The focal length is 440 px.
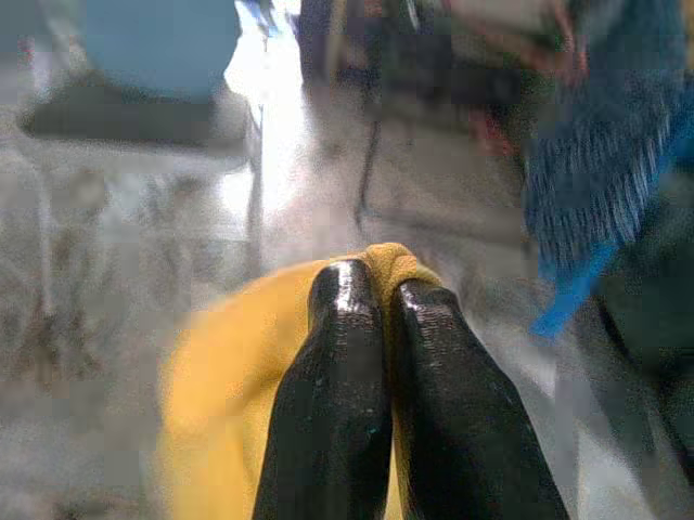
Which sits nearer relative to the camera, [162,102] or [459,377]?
[459,377]

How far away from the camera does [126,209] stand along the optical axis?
117.4cm

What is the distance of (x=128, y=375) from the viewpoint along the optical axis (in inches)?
33.73

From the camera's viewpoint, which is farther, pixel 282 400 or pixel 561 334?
pixel 561 334

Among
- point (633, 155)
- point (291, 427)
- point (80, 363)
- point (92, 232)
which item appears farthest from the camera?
point (92, 232)

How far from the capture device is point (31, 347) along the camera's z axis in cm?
85.6

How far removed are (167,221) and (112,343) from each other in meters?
0.40

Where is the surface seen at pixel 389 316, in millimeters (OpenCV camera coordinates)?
(7, 11, 84)

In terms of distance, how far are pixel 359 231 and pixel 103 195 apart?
718 mm

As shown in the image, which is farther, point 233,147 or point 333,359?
point 233,147

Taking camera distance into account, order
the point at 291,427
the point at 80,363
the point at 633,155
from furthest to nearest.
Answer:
the point at 80,363 > the point at 633,155 > the point at 291,427

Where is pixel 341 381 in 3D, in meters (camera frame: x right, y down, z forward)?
(-0.001, 0.017, 0.060)

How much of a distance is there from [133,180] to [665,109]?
125.9 centimetres

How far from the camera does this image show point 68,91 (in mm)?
812

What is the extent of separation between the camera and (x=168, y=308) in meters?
0.98

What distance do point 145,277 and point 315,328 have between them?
105.7 centimetres

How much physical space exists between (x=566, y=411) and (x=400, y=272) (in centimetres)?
108.8

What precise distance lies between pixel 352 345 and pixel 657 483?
116.0 centimetres

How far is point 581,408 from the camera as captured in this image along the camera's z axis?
1020 mm

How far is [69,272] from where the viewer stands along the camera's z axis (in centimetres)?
98.8

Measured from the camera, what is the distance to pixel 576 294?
3.169ft

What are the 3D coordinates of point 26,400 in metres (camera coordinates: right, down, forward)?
(-0.591, 0.256, 0.797)

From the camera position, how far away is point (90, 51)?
0.81m
